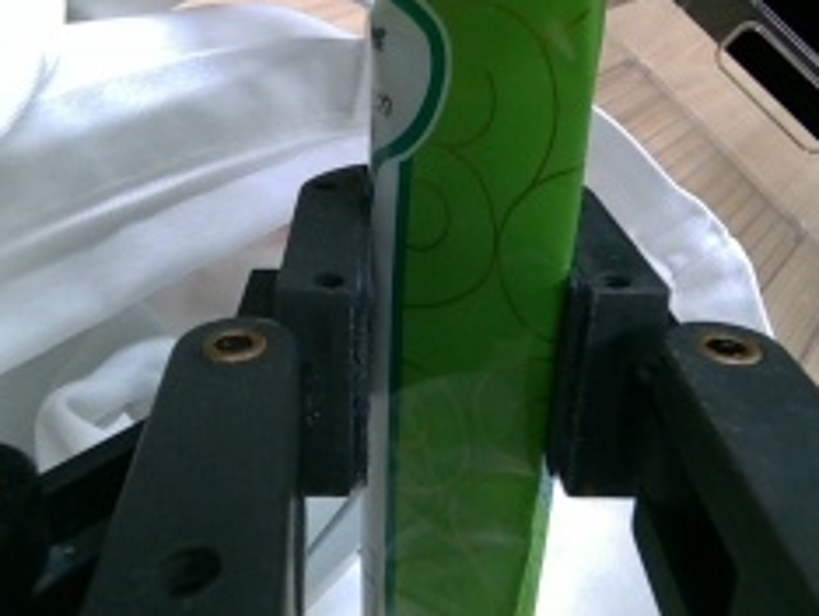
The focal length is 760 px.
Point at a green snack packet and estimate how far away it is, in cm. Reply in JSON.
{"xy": [488, 15], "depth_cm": 7.6}
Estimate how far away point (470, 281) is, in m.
0.085
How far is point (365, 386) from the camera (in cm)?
8.8
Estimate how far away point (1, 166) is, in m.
0.160
